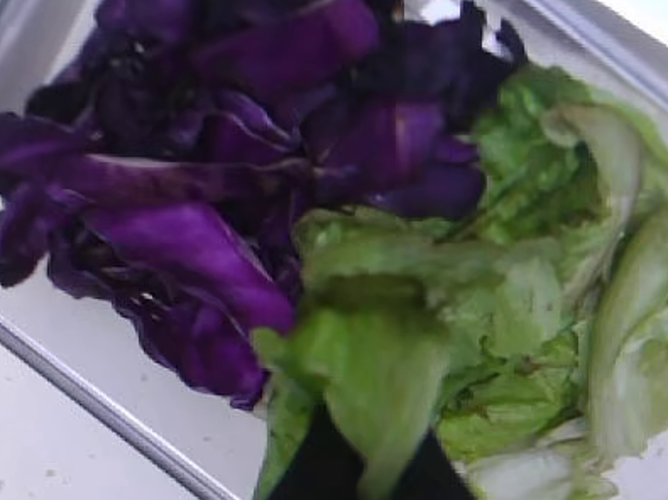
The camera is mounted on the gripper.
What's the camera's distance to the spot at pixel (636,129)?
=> 7.1 in
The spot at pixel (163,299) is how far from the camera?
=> 8.7 in
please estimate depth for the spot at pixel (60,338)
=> 9.8 in
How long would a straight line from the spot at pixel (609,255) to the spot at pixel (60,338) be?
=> 6.3 in
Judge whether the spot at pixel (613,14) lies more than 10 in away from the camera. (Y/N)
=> N
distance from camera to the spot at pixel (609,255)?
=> 7.6 in
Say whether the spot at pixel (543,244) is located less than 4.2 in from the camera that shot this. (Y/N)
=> N
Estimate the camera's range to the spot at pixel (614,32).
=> 7.4 in
